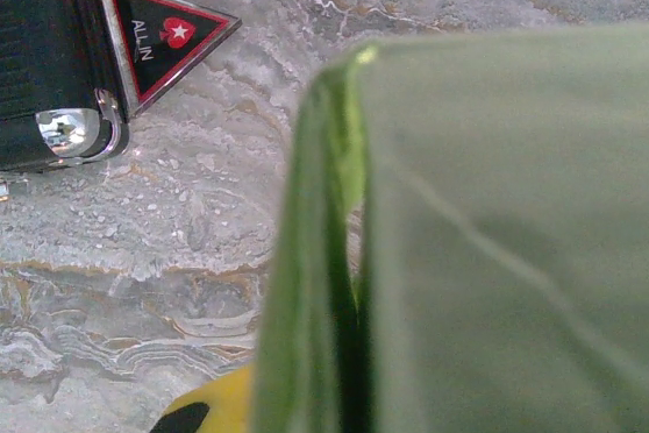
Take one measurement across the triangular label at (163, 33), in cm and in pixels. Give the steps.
True size ≈ 5.8 cm
Endpoints: (114, 45), (235, 17)
Size in the image = √((235 − 114)² + (45 − 17)²) = 124 px
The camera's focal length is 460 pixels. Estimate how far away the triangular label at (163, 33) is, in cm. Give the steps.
Distance = focal length × true size / size in the image = 460 × 5.8 / 124 = 21.5 cm
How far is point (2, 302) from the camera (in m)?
0.216
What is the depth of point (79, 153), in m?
0.173
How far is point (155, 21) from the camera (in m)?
0.219
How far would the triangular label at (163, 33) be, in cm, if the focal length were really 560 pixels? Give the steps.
Distance = focal length × true size / size in the image = 560 × 5.8 / 124 = 26.2 cm
